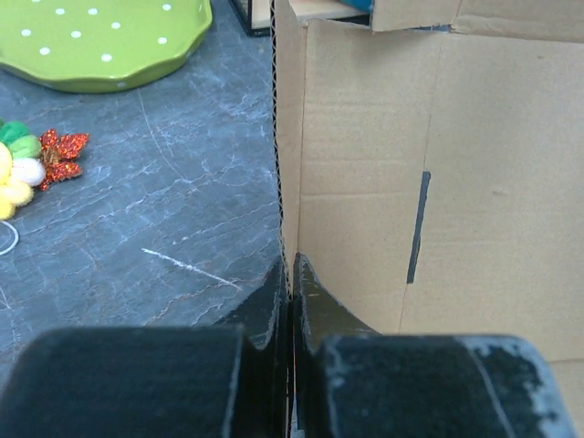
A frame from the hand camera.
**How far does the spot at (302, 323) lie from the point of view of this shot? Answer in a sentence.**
It's 82 millimetres away.

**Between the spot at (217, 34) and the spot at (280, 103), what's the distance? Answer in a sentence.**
It comes to 263 millimetres.

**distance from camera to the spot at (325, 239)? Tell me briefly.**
Depth: 165 millimetres.

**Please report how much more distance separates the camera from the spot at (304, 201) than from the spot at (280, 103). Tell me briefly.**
Roughly 36 millimetres farther from the camera.

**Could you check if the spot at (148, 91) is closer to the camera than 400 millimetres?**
yes

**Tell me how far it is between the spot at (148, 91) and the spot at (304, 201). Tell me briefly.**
About 205 millimetres, straight-line.

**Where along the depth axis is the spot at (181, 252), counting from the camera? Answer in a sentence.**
The depth is 227 millimetres.

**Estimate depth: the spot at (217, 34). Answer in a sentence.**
I'd estimate 336 millimetres.

